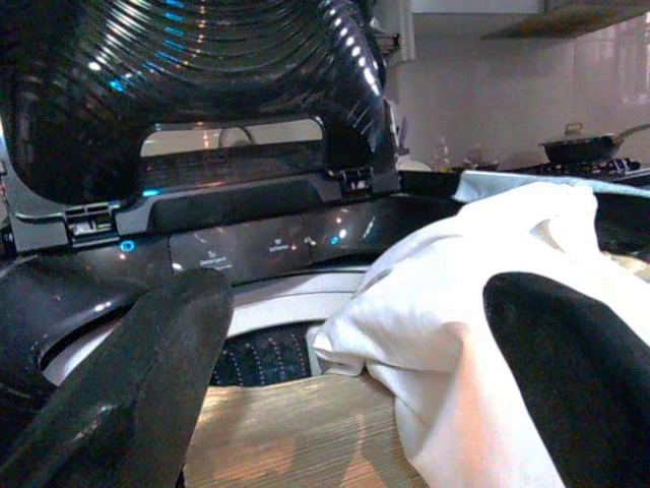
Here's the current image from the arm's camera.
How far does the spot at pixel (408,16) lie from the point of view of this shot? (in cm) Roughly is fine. Its depth is about 103 centimetres.
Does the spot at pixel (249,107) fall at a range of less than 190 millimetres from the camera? No.
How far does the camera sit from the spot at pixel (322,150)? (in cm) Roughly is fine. I'd estimate 52 centimetres.
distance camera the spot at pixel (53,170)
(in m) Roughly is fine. I'd estimate 0.39 metres.
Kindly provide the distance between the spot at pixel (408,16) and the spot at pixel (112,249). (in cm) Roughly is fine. My estimate is 94 centimetres.
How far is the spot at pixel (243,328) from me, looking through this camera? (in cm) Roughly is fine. 58 centimetres from the camera.
